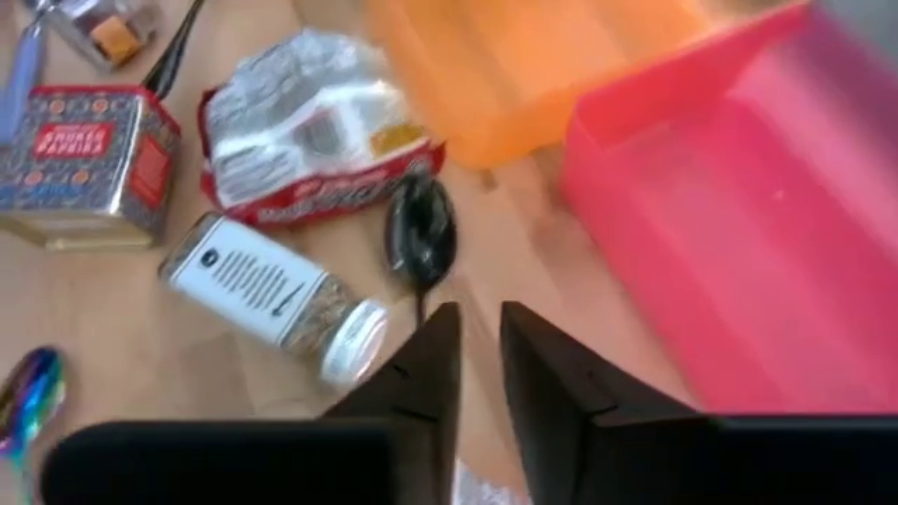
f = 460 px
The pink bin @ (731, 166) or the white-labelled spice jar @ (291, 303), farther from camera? the pink bin
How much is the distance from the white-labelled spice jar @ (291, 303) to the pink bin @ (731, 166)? 29 cm
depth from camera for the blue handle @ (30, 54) 31 cm
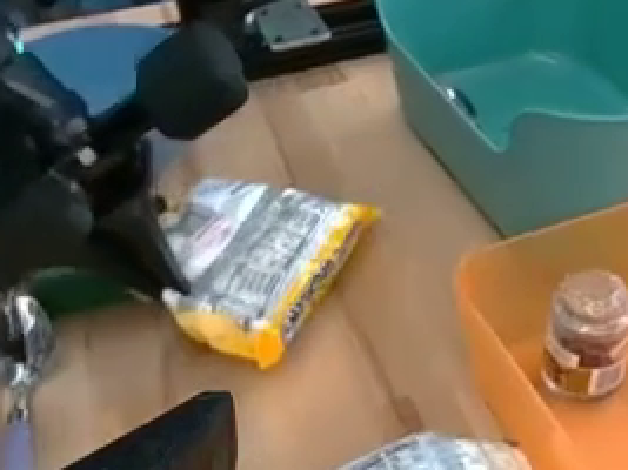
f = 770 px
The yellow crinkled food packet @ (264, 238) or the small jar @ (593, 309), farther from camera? the yellow crinkled food packet
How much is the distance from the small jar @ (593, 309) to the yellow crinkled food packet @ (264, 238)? 18 cm
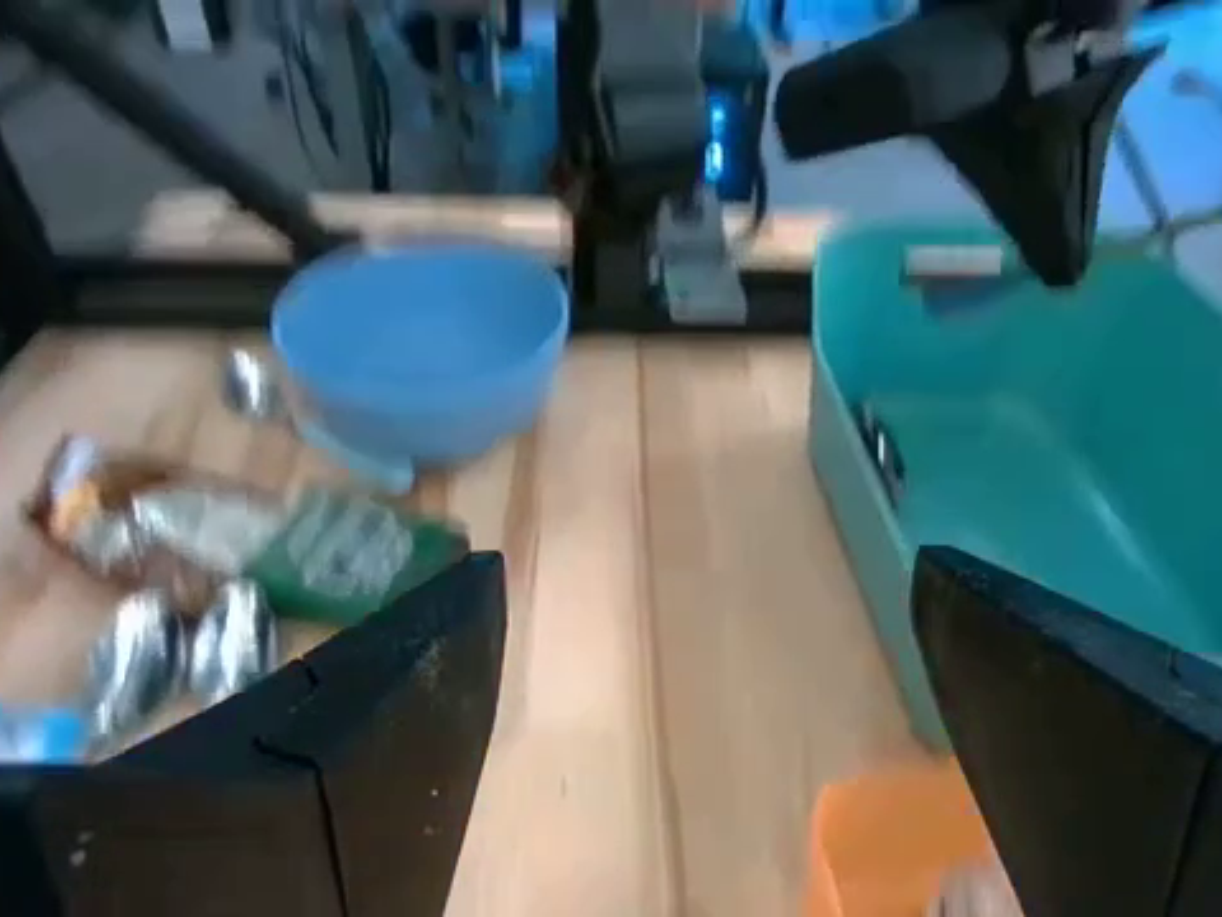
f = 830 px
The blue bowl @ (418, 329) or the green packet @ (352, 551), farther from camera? the blue bowl
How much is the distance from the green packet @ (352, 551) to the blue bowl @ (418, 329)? 17 cm
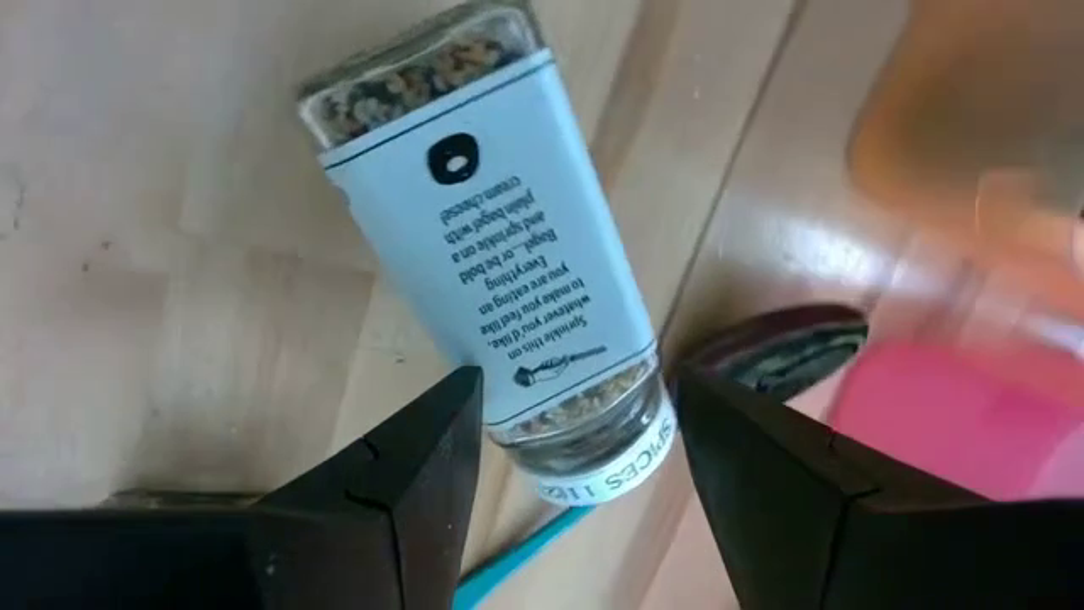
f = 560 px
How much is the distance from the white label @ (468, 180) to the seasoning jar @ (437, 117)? 1 cm
